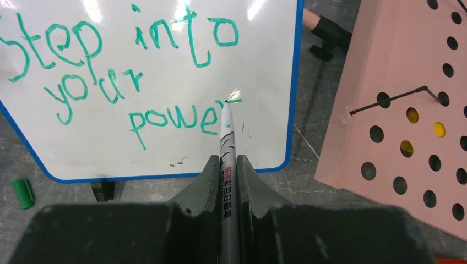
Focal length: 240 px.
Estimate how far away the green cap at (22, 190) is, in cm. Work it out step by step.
Actual size ≈ 4.2 cm
Edge pixels: (18, 179), (29, 208)
Size in pixels = √((29 − 18)² + (208 − 179)²) = 31 px
Distance from the camera = focal length × actual size / size in pixels = 240 × 4.2 / 31 = 32.5 cm
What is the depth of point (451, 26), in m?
0.320
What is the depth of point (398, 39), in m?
0.291
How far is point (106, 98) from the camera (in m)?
0.236
